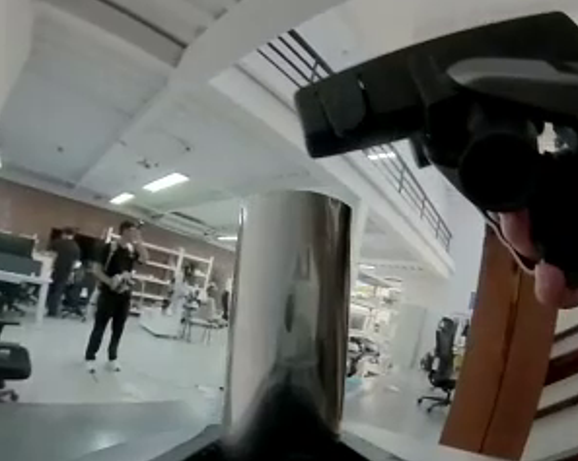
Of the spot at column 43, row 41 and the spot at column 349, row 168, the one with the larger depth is the spot at column 349, row 168.
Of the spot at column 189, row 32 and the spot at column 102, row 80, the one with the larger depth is the spot at column 102, row 80.
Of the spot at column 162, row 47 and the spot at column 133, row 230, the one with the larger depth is the spot at column 133, row 230.
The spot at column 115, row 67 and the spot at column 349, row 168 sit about 2.65 meters from each other.
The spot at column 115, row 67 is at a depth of 2.29 meters.
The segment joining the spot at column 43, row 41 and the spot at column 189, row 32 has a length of 1.38 meters.
